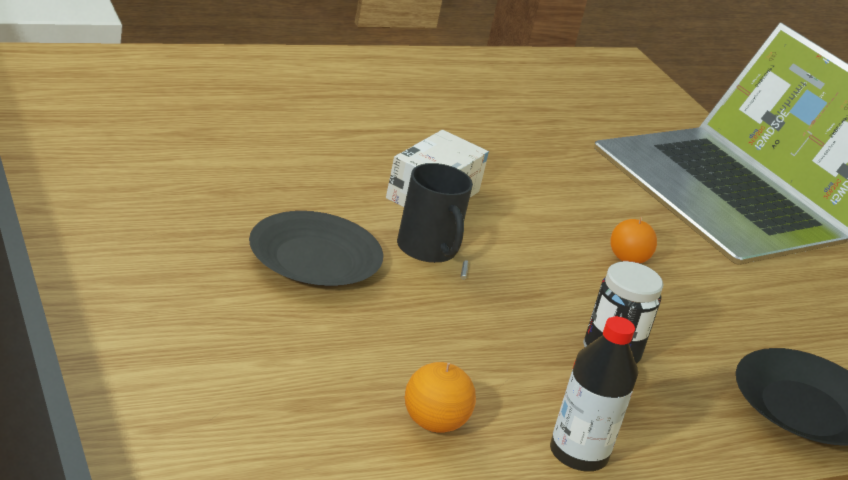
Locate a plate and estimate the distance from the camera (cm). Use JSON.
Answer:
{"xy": [316, 248], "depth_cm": 172.1}

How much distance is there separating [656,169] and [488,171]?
0.269 meters

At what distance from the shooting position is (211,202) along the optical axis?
177.4cm

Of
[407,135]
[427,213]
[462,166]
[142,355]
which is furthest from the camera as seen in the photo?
[407,135]

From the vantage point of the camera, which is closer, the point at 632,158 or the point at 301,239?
the point at 301,239

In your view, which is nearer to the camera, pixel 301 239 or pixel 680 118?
pixel 301 239

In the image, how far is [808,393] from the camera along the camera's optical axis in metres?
1.657

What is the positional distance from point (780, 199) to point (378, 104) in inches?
24.48

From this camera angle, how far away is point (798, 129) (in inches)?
83.19

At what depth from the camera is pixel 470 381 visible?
4.773ft

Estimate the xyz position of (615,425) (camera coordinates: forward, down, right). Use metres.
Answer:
(1.437, 0.193, 0.200)

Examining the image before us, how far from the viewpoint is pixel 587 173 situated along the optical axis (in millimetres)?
2043

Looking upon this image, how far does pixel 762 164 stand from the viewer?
2.134 meters

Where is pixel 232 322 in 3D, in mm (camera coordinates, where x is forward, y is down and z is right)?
(1564, 94, -217)

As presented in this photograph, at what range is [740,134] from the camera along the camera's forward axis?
7.142 feet

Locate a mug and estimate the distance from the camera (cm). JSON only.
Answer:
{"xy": [434, 212], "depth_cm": 171.3}

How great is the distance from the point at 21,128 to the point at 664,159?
0.943m

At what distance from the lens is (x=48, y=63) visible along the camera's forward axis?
2012 millimetres

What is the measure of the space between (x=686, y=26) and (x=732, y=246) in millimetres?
3178
